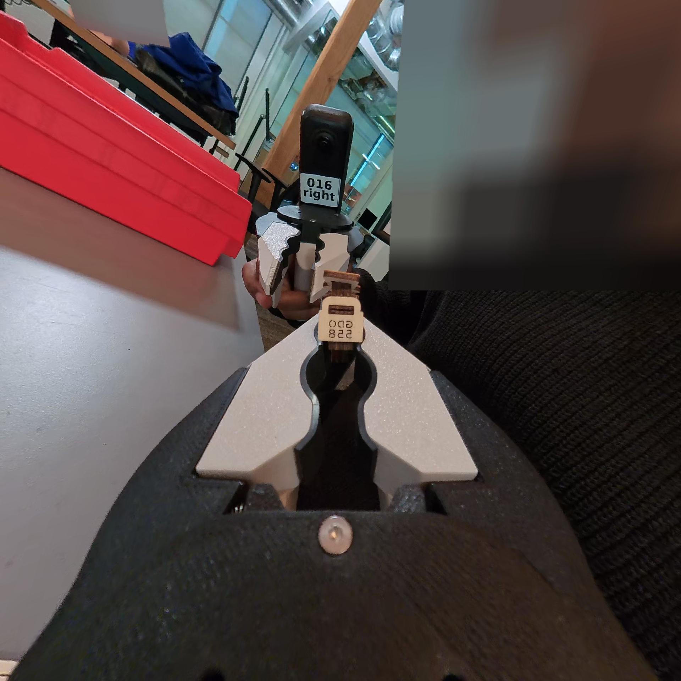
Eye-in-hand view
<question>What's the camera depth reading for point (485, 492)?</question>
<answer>0.061 m</answer>
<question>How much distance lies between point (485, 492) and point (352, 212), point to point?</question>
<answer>4.628 m</answer>
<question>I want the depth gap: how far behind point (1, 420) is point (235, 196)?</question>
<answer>0.208 m</answer>
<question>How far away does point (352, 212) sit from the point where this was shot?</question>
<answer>4.263 m</answer>
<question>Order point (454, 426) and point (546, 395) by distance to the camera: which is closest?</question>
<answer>point (454, 426)</answer>
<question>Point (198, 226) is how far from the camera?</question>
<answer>0.351 m</answer>
